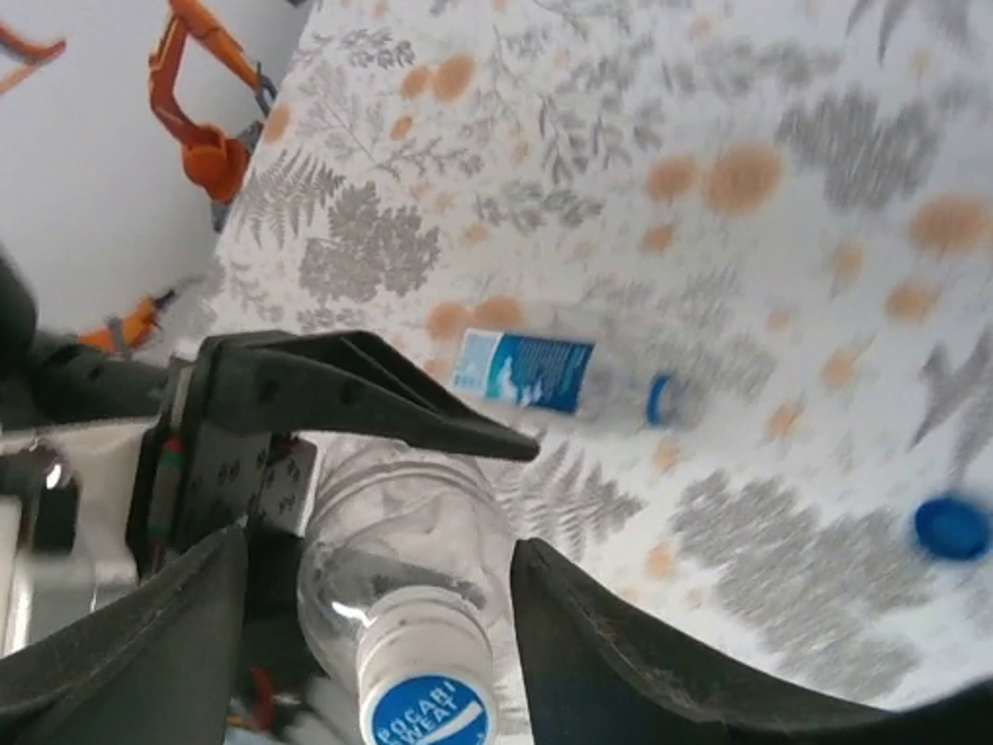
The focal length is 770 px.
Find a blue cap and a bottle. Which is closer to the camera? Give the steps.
Blue cap: pixel (954, 526), depth ≈ 33.0 cm
Bottle: pixel (403, 581), depth ≈ 19.2 cm
Depths: 19.2 < 33.0
Answer: bottle
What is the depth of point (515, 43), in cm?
56.4
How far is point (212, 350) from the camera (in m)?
0.196
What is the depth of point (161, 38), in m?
0.729
